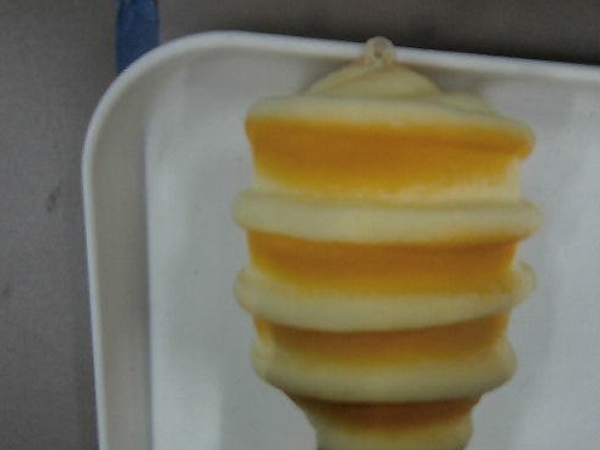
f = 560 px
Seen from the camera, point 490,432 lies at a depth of 0.16m.
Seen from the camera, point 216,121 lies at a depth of 0.14m.
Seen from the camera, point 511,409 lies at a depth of 0.16m.
